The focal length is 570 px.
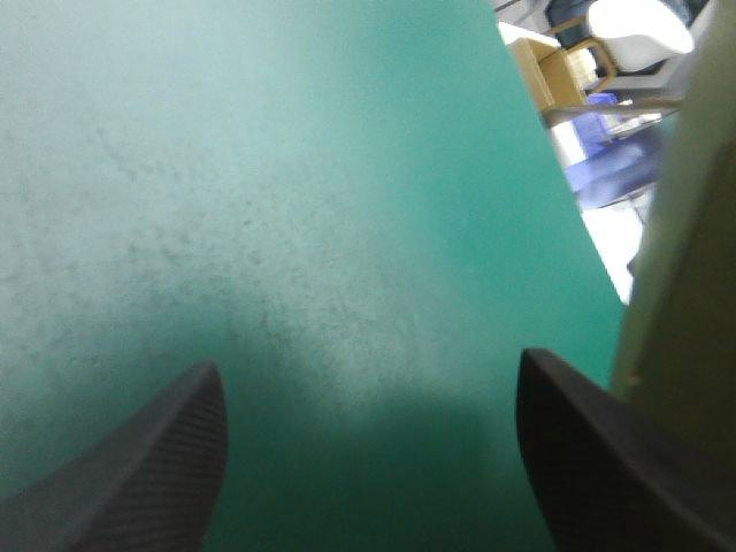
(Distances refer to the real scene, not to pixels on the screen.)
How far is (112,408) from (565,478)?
240 millimetres

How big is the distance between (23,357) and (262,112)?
0.798ft

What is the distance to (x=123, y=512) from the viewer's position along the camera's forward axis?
0.074m

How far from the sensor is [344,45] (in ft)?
1.783

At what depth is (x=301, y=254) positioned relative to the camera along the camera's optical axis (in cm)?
40.2

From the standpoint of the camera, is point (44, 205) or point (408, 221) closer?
point (44, 205)

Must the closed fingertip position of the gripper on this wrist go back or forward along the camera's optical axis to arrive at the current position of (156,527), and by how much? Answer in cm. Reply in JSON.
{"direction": "back", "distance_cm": 3.5}

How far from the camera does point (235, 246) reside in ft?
1.194

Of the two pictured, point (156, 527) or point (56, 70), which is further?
point (56, 70)

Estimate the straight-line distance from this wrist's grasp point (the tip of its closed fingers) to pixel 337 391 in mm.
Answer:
266

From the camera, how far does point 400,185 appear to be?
51.2 cm

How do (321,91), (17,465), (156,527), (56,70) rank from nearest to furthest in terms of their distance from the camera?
(156,527), (17,465), (56,70), (321,91)

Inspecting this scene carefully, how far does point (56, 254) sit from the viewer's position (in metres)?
0.285

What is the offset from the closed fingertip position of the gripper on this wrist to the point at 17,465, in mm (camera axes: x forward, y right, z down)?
(119, -145, 59)

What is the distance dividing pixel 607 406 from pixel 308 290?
312 millimetres

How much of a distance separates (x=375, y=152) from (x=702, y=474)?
453 mm

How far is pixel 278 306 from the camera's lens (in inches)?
14.57

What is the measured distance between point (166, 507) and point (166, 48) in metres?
0.364

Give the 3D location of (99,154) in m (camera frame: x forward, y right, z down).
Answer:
(0.324, -0.149, -0.053)

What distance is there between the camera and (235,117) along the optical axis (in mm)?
408

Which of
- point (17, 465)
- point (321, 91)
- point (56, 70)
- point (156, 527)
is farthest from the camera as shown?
point (321, 91)

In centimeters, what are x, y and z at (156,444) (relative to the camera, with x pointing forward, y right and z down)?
(8.6, -3.1, 3.0)

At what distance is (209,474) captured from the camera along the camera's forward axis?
10.9 cm

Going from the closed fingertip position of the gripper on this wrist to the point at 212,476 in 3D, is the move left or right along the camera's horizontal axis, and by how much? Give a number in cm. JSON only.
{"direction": "left", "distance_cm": 3.0}

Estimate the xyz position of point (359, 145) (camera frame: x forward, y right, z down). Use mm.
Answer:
(497, -4, -89)

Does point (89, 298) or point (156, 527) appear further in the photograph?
point (89, 298)

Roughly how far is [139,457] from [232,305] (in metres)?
0.269
